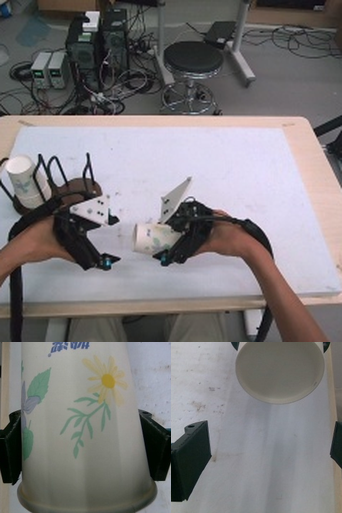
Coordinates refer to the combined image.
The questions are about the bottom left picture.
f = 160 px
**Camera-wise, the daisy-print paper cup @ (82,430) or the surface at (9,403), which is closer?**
The daisy-print paper cup @ (82,430).

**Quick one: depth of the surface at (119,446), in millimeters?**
63 millimeters.

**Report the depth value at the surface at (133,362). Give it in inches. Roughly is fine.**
8 inches.

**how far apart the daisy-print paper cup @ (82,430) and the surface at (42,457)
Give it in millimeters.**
20 millimeters.

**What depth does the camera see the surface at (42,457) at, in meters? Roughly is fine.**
0.06 meters.

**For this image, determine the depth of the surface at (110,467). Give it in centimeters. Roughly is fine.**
6 centimeters.

